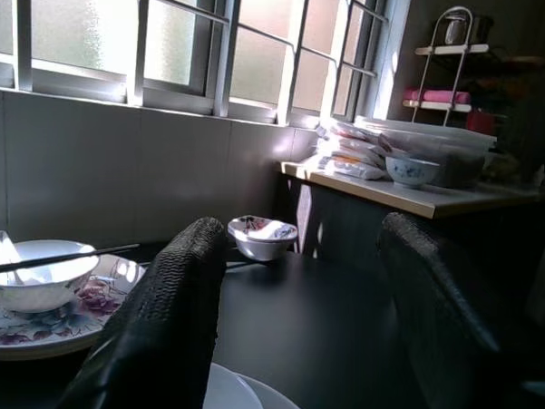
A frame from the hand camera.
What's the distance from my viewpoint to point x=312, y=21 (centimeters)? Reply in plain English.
In camera coordinates, point x=312, y=21 has a depth of 100.6 cm.

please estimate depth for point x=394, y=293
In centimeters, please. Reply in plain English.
As far as I can tell, point x=394, y=293 is 9.1 cm from the camera.

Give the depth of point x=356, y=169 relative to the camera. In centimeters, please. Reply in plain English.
Point x=356, y=169 sits 82.7 cm from the camera.

